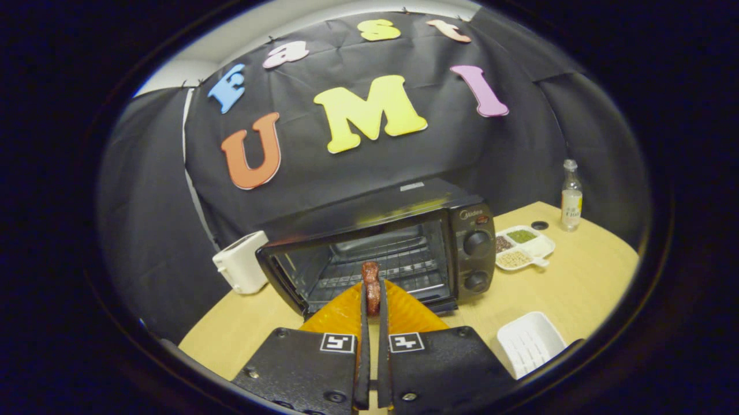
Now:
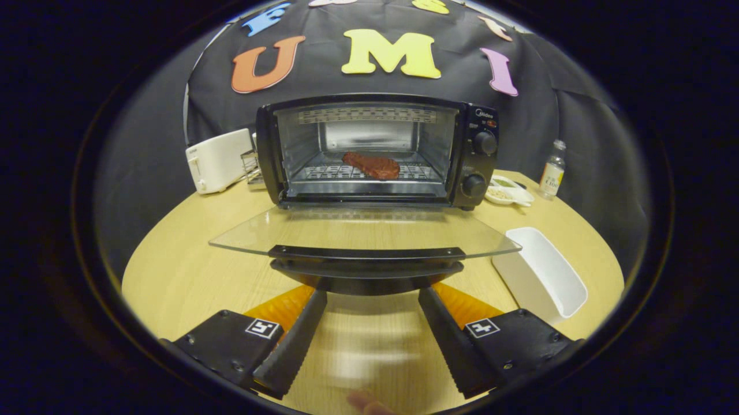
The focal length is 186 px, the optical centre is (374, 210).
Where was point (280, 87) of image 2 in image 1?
[278, 180]
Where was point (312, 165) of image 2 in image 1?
[326, 276]
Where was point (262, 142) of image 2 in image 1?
[273, 279]
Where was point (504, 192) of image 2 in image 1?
[522, 251]
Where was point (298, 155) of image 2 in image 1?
[310, 275]
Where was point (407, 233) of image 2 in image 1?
hidden
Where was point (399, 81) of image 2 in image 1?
[388, 146]
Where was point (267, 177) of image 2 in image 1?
[287, 301]
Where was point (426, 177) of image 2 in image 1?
[430, 280]
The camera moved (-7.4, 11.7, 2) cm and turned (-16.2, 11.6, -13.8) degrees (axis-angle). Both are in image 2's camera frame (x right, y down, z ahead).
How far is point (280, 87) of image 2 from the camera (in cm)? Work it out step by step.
Match in image 1: (278, 180)
Lens distortion: too large to triangulate
Depth by eye ≈ 43.1 cm
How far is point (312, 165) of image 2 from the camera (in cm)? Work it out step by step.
Match in image 1: (326, 276)
Lens distortion: too large to triangulate
Depth by eye ≈ 32.4 cm
